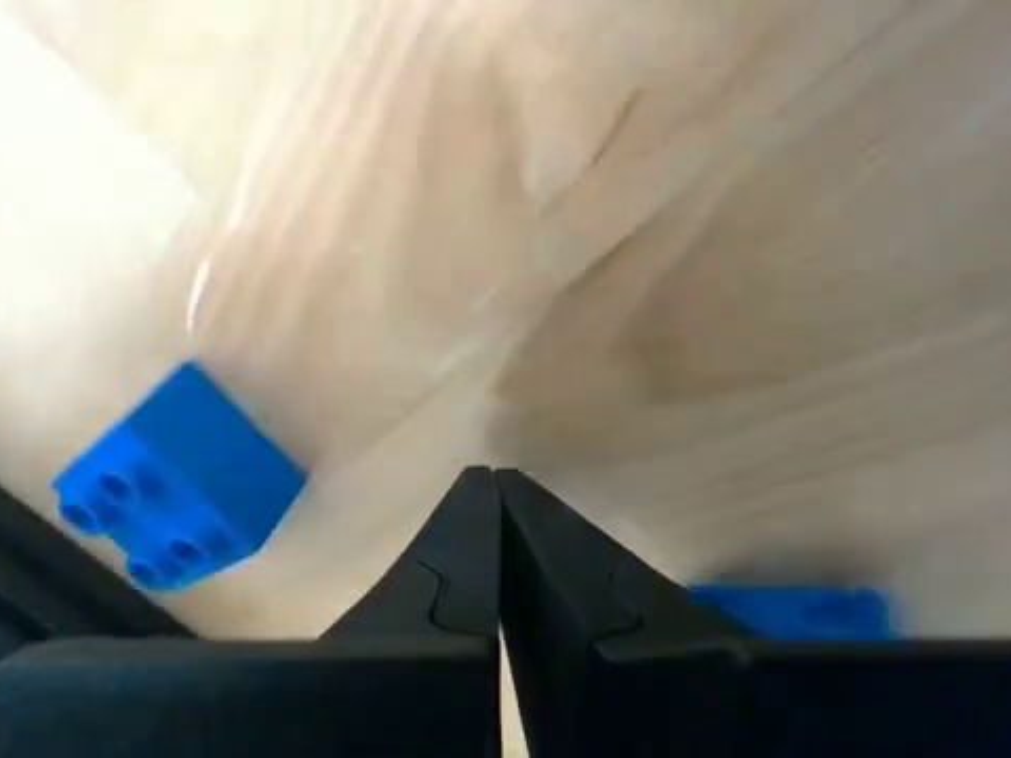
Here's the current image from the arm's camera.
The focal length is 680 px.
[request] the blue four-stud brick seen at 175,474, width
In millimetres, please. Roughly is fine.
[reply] 34 millimeters
